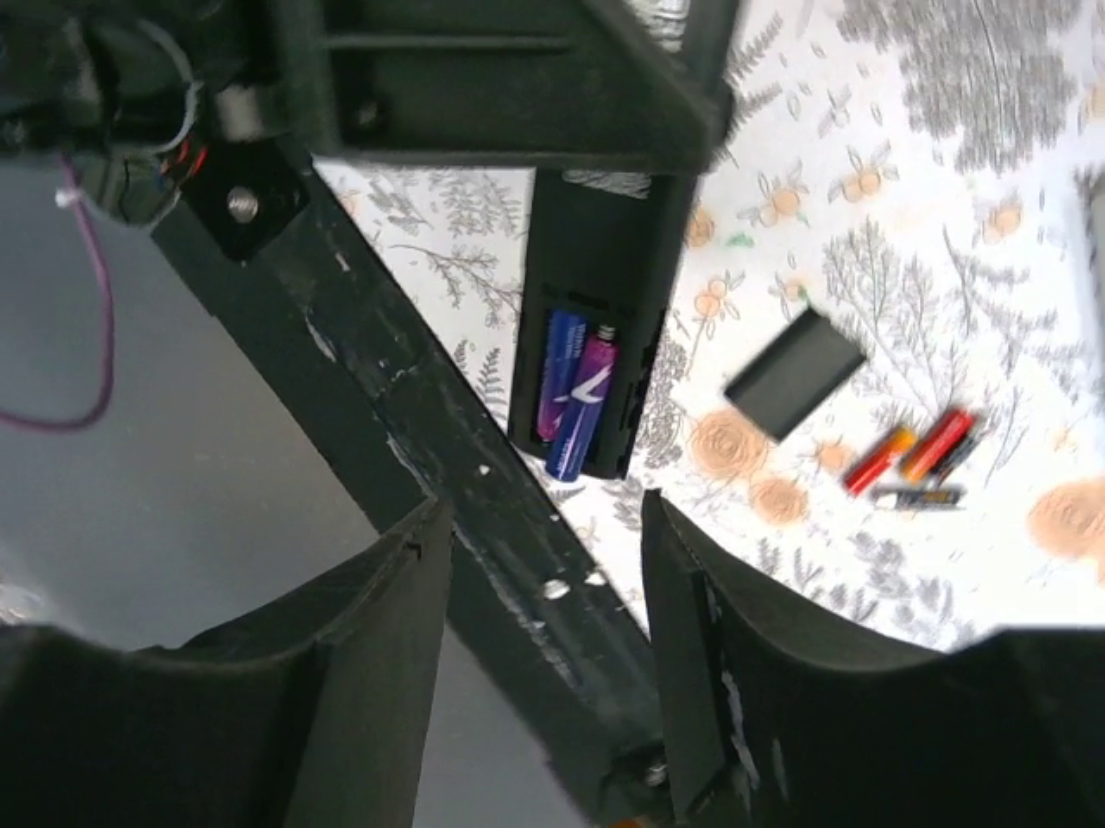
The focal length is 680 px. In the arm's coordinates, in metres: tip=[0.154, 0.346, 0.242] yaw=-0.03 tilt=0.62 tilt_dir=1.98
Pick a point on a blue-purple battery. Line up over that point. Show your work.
Blue-purple battery: pixel (599, 352)
Going straight down, the gripper lands at: (600, 435)
Gap right in the picture ~ 0.001 m
Gap up in the picture ~ 0.026 m
Picture right, in the arm's axes = (cos(yaw), sin(yaw)) = (cos(-0.03), sin(-0.03)) = (1.000, -0.030)
Picture up, in the arm's axes = (-sin(yaw), cos(yaw)) = (0.030, 1.000)
Move = gap right * picture right + gap up * picture up = 0.001 * (1.000, -0.030) + 0.026 * (0.030, 1.000) = (0.002, 0.026) m
New position = tip + move = (0.154, 0.346) + (0.002, 0.026) = (0.156, 0.372) m
Length of the move = sqrt(0.002**2 + 0.026**2) = 0.026 m
Lined up already (within 0.02 m)? 0.026 >= 0.02, so no
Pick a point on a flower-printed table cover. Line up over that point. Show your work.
Flower-printed table cover: pixel (900, 181)
Going straight down, the gripper lands at: (600, 435)
Gap right in the picture ~ 0.096 m
Gap up in the picture ~ 0.073 m
Picture right, in the arm's axes = (cos(yaw), sin(yaw)) = (cos(-0.03), sin(-0.03)) = (1.000, -0.030)
Picture up, in the arm's axes = (-sin(yaw), cos(yaw)) = (0.030, 1.000)
Move = gap right * picture right + gap up * picture up = 0.096 * (1.000, -0.030) + 0.073 * (0.030, 1.000) = (0.098, 0.070) m
New position = tip + move = (0.154, 0.346) + (0.098, 0.070) = (0.252, 0.416) m
Length of the move = sqrt(0.098**2 + 0.070**2) = 0.120 m
Lined up already (within 0.02 m)? 0.120 >= 0.02, so no
